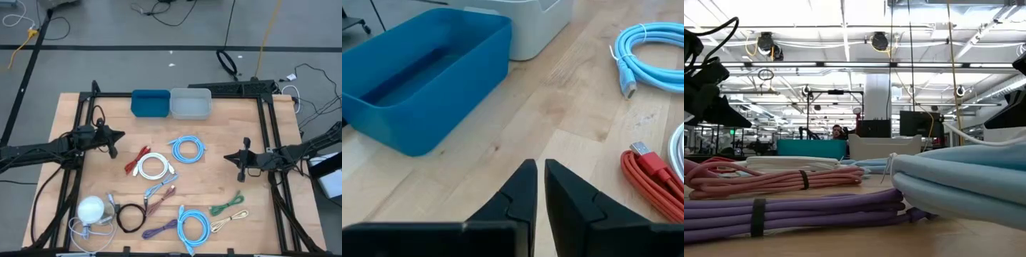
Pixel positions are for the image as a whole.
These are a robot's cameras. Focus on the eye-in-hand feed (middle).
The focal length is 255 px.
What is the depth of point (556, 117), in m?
0.264
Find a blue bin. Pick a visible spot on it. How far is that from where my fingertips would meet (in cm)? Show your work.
Where the fingertips would meet: pixel (539, 167), depth: about 11.0 cm
Blue bin: pixel (419, 73), depth: about 33.5 cm
Forward = object depth - fingertip depth = 33.5 - 11.0 = 22.5 cm
Right of the fingertips: about -13.7 cm
Down from the fingertips: about -8.5 cm
Straight-line distance = sqrt(forward^2 + right^2 + down^2) = sqrt(22.5^2 + (-13.7)^2 + (-8.5)^2) = 27.7 cm
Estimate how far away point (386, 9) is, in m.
3.035
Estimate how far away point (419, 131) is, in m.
0.216
